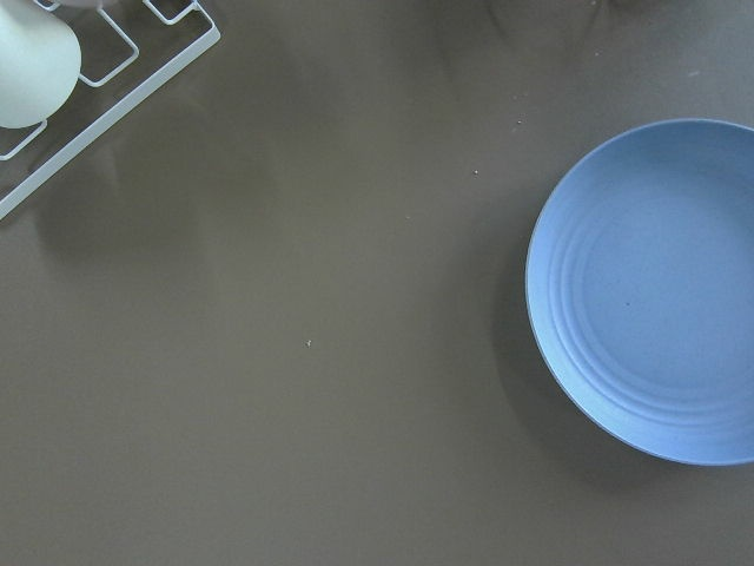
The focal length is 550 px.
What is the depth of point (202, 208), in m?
0.402
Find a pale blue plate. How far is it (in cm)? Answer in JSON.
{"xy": [660, 295], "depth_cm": 37.8}
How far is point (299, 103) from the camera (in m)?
0.408
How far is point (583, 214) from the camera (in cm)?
38.2
